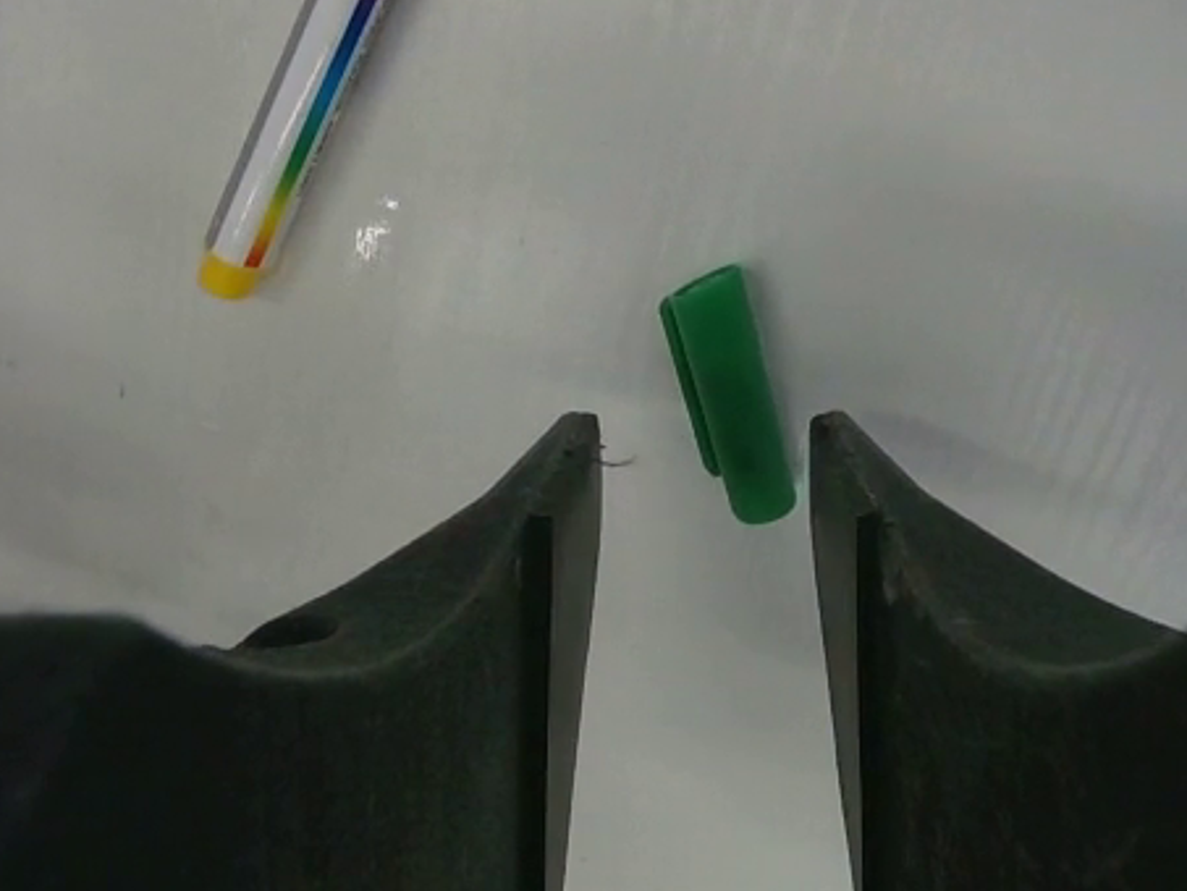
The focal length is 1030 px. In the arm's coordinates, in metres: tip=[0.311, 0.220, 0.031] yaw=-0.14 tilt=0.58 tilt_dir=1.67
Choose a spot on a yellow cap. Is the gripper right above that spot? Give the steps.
Yellow cap: at (226, 281)
Spot straight below the gripper: (715, 403)
Offset right in the picture: about -0.079 m
Offset up in the picture: about 0.017 m
Picture right, in the arm's axes = (cos(yaw), sin(yaw)) = (cos(-0.14), sin(-0.14)) = (0.990, -0.140)
Picture up, in the arm's axes = (-sin(yaw), cos(yaw)) = (0.140, 0.990)
Move = offset right * picture right + offset up * picture up = -0.079 * (0.990, -0.140) + 0.017 * (0.140, 0.990) = (-0.076, 0.028) m
Goal = tip + move = (0.311, 0.220) + (-0.076, 0.028) = (0.235, 0.248) m
Distance to move = sqrt((-0.076)^2 + 0.028^2) = 0.081 m
Lined up (within 0.02 m)? 0.081 >= 0.02, so no
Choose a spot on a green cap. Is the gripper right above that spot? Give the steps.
Green cap: at (708, 321)
Spot straight below the gripper: (715, 403)
Offset right in the picture: about -0.001 m
Offset up in the picture: about 0.014 m
Picture right, in the arm's axes = (cos(yaw), sin(yaw)) = (cos(-0.14), sin(-0.14)) = (0.990, -0.140)
Picture up, in the arm's axes = (-sin(yaw), cos(yaw)) = (0.140, 0.990)
Move = offset right * picture right + offset up * picture up = -0.001 * (0.990, -0.140) + 0.014 * (0.140, 0.990) = (0.001, 0.014) m
Goal = tip + move = (0.311, 0.220) + (0.001, 0.014) = (0.312, 0.234) m
Distance to move = sqrt(0.001^2 + 0.014^2) = 0.014 m
Lined up (within 0.02 m)? 0.014 < 0.02, so yes
